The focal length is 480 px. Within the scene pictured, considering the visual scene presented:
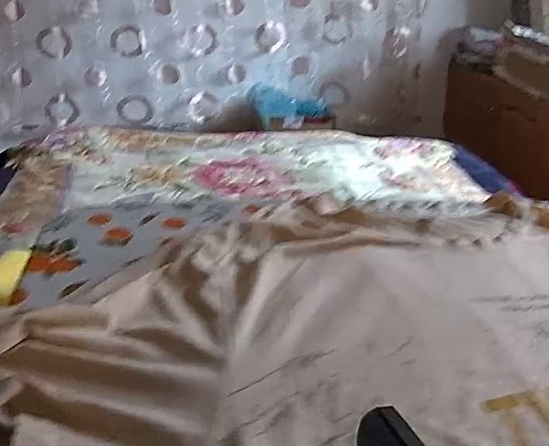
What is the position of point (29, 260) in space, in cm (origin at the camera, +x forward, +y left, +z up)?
(31.3, 17.4, -2.5)

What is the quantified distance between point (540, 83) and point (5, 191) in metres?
1.897

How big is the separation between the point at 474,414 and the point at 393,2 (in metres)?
2.154

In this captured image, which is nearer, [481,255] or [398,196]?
[481,255]

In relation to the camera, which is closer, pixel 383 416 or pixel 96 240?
pixel 383 416

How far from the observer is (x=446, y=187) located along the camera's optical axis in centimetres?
126.8

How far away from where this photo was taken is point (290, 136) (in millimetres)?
1500

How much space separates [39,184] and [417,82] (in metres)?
1.837

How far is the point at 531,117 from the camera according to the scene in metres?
1.711

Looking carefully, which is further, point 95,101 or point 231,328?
point 95,101

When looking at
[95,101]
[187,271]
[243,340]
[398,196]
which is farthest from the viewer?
[95,101]

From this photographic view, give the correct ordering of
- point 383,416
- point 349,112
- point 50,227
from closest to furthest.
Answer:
1. point 383,416
2. point 50,227
3. point 349,112

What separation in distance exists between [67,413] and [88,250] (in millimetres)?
162

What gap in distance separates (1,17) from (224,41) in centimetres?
95.2

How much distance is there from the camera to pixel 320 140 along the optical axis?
1.502m

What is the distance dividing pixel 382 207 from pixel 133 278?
0.246 meters

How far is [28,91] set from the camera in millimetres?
1812

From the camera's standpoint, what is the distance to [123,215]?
39.0 centimetres

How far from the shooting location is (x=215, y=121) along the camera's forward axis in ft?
6.837

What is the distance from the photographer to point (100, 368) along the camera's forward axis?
22.5 cm

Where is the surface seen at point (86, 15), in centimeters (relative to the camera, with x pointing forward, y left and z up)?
(175.0, 71.9, 88.1)

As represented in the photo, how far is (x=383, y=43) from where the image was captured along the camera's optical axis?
208.8 cm

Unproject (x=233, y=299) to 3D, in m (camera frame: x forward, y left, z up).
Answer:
(0.295, 0.025, -0.047)
